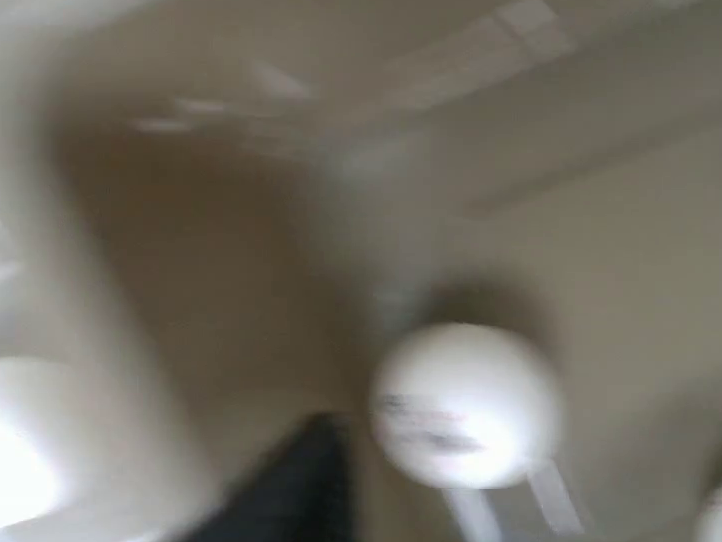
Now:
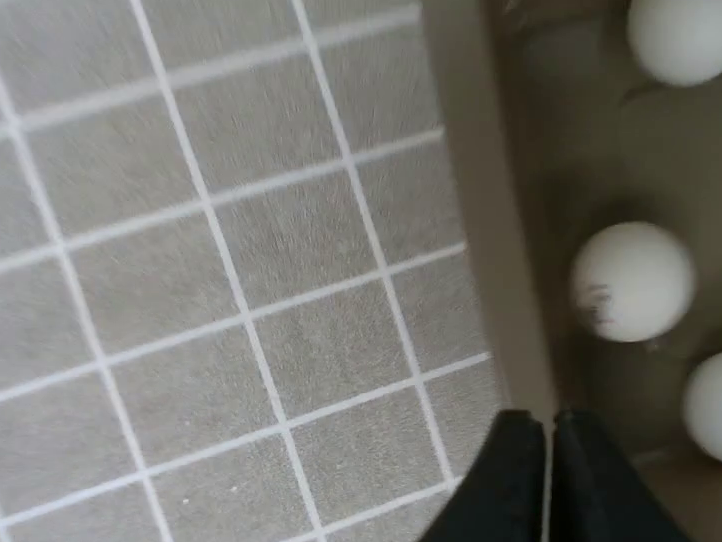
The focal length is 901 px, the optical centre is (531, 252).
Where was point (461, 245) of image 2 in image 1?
hidden
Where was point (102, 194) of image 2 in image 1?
out of view
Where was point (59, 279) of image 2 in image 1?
out of view
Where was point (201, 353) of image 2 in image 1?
out of view
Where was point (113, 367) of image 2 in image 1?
out of view
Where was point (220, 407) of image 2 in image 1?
out of view
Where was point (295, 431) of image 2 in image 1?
out of view
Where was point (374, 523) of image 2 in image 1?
out of view
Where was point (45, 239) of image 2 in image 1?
out of view
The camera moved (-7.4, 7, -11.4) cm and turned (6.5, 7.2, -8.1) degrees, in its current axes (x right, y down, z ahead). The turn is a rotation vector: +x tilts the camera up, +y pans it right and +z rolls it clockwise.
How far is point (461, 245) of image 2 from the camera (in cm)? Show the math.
In image 1: hidden, so can't triangulate
Depth ≈ 34.2 cm
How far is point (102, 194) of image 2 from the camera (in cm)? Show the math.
In image 1: out of view, so can't triangulate
Depth ≈ 32.0 cm
